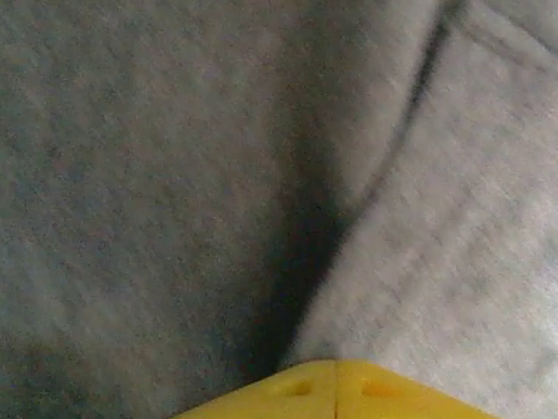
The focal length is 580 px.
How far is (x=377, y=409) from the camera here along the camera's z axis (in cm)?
7.3

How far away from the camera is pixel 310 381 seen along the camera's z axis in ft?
0.272

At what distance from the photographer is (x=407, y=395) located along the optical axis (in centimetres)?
7.7

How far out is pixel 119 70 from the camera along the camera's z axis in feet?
0.298

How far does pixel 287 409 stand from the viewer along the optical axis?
75 mm

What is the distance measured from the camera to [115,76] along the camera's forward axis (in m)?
0.091

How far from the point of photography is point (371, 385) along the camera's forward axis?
3.21 inches

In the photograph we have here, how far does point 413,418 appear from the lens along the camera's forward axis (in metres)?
0.071

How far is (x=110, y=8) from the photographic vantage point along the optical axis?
8.8cm
